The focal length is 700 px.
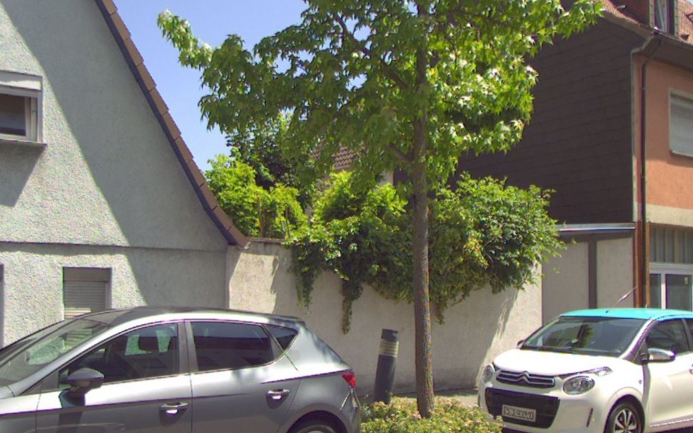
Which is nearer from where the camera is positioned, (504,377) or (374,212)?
(504,377)

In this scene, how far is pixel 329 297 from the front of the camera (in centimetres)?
1086

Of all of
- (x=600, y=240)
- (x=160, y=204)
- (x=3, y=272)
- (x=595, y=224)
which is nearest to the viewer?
(x=3, y=272)

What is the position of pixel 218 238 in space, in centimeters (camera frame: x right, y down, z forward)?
(-182, 29, 976)

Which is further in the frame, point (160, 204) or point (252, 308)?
point (252, 308)

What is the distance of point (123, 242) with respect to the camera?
8822mm

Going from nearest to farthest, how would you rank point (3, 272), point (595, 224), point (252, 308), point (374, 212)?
point (3, 272) → point (252, 308) → point (374, 212) → point (595, 224)

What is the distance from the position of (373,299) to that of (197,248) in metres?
3.23

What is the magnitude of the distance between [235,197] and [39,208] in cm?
410

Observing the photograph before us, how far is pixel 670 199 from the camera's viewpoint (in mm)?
17390

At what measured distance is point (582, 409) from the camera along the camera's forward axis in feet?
24.2

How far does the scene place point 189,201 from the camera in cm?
949

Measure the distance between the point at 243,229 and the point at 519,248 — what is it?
15.3ft

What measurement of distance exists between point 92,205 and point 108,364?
3.41 meters

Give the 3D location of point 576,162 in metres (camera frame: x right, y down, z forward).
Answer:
(5.09, -1.13, 17.12)

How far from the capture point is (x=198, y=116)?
6427 mm

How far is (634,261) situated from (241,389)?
43.5ft

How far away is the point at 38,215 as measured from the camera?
811cm

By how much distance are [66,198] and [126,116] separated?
53.7 inches

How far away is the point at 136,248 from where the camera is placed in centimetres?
895

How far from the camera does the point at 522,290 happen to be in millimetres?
13821

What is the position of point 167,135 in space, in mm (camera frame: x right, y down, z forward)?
(-2390, -1049, 9094)
